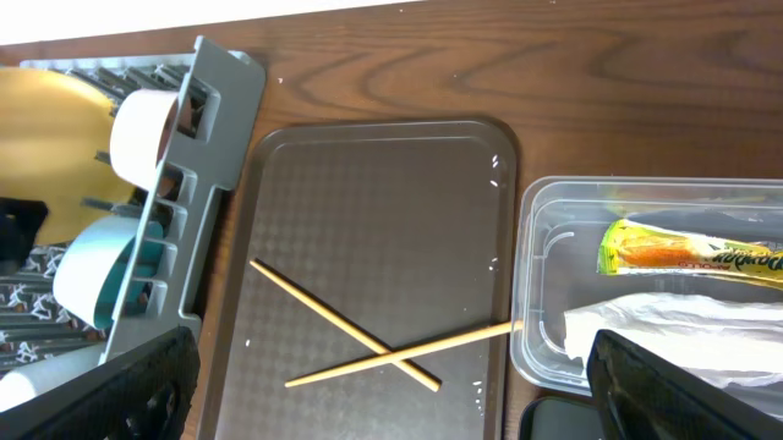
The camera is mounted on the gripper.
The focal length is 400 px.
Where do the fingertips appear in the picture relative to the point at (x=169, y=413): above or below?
Above
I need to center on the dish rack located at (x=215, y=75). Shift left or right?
Left
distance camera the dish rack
0.427 metres
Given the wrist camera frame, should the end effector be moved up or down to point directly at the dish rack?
Up
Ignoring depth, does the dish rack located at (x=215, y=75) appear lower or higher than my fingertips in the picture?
Higher
